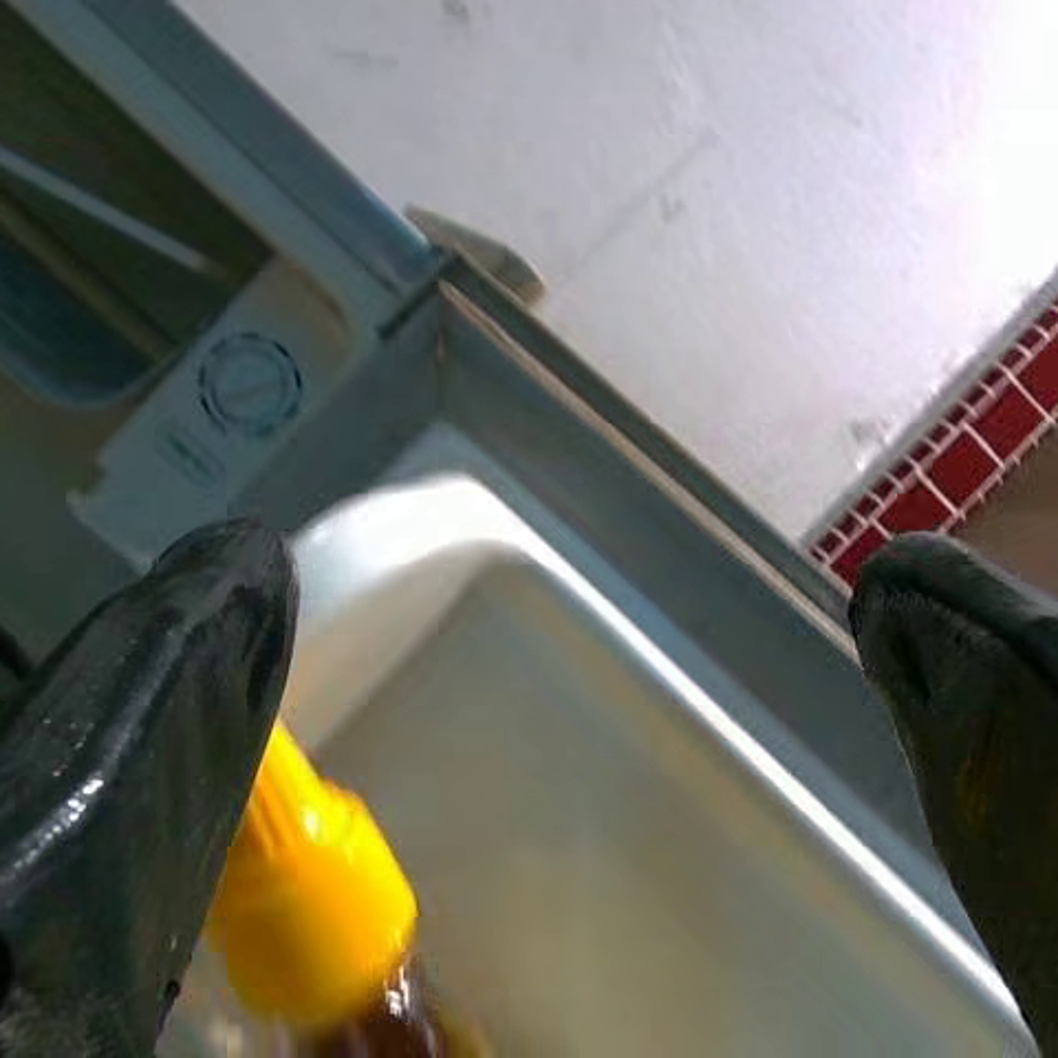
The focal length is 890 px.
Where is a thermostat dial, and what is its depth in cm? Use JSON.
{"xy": [250, 386], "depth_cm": 35.6}
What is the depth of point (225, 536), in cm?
9.1
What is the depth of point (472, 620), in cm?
19.5
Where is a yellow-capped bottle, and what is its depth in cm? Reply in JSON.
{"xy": [314, 893], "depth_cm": 12.2}
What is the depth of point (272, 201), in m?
0.298
